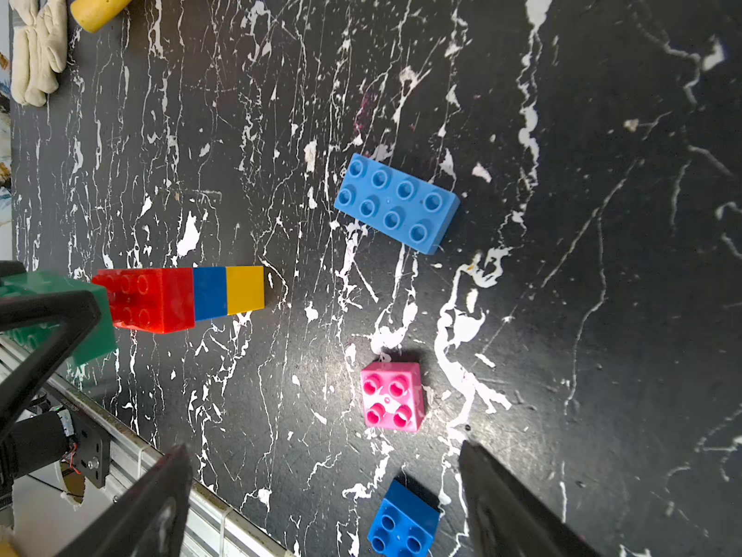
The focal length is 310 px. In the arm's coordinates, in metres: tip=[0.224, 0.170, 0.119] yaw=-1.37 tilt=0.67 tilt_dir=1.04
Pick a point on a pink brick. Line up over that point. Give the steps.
Pink brick: at (388, 381)
Where the gripper would land: (413, 374)
Error right in the picture ~ -0.013 m
Error up in the picture ~ -0.005 m
Picture right, in the arm's axes = (cos(yaw), sin(yaw)) = (cos(-1.37), sin(-1.37)) = (0.199, -0.980)
Picture up, in the arm's axes = (-sin(yaw), cos(yaw)) = (0.980, 0.199)
Move = error right * picture right + error up * picture up = -0.013 * (0.199, -0.980) + (-0.005) * (0.980, 0.199) = (-0.007, 0.012) m
Goal = tip + move = (0.224, 0.170) + (-0.007, 0.012) = (0.217, 0.182) m
Length of the move = sqrt((-0.007)**2 + 0.012**2) = 0.014 m
Lined up already (within 0.02 m)? 0.014 < 0.02, so yes
